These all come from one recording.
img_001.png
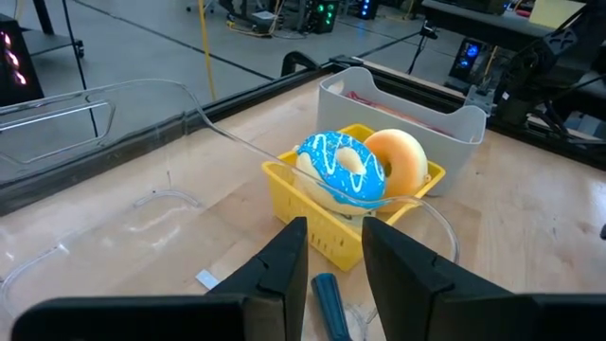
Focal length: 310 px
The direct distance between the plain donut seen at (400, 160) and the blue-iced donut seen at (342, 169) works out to 72 millimeters.
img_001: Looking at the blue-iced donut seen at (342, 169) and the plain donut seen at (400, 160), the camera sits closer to the blue-iced donut.
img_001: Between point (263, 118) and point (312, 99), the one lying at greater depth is point (312, 99).
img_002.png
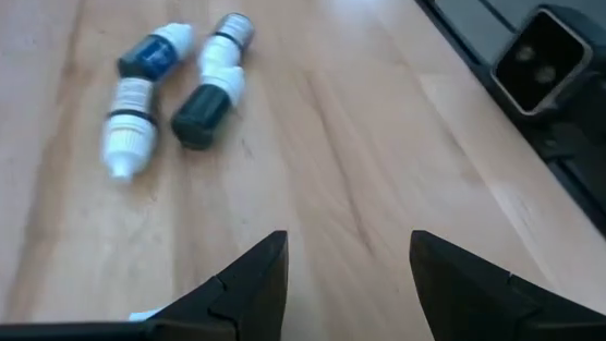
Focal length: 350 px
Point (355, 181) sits 145 millimeters from the camera.
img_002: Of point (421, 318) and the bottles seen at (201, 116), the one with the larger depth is the bottles seen at (201, 116).
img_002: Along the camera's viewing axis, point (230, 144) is 146 millimeters out.
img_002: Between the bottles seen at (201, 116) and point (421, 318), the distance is 107 millimeters.
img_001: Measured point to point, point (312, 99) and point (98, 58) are 2843 millimeters apart.
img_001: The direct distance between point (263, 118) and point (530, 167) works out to 418 millimeters.
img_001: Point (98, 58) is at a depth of 2583 millimeters.
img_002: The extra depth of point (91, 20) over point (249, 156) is 34 millimeters.
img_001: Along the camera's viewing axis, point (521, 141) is 546 millimeters out.
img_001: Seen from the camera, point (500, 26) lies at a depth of 840 millimeters.
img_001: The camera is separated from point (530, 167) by 473 millimeters.
